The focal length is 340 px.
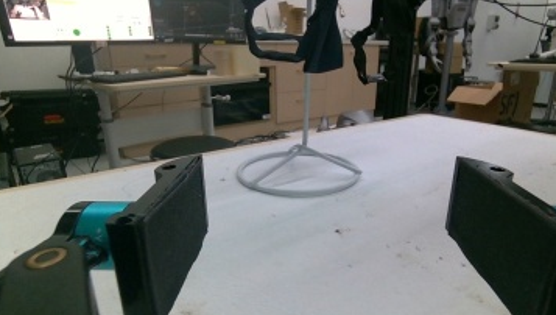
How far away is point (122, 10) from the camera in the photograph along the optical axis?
1.59 metres

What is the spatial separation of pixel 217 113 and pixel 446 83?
2.34 meters

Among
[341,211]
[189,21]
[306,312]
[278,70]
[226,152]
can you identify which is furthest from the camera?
[278,70]

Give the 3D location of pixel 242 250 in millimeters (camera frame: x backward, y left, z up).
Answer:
(-240, 25, -66)

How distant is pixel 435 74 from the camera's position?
348.0 centimetres

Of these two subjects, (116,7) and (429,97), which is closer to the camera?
(116,7)

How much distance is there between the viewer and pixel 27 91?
2.39m

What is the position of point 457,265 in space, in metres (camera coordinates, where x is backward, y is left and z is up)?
(-0.215, -0.118, -0.071)

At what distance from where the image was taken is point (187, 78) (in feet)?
5.18

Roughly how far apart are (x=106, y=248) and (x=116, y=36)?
1779 mm

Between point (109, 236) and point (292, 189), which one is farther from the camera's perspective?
point (292, 189)

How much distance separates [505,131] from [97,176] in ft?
2.02

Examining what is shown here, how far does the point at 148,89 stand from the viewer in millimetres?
1381

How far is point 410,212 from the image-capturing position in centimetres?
28.6

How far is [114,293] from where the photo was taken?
200 mm

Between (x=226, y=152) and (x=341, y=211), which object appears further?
(x=226, y=152)

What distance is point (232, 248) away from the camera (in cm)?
24.2

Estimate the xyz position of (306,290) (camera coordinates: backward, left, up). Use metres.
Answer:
(-0.198, -0.017, -0.079)

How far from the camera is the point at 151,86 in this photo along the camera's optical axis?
1.39 m

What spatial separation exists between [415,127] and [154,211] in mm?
593

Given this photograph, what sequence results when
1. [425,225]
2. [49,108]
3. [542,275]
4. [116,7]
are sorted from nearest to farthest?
[542,275] < [425,225] < [116,7] < [49,108]

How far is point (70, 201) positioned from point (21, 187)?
80 mm

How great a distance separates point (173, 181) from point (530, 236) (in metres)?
0.08
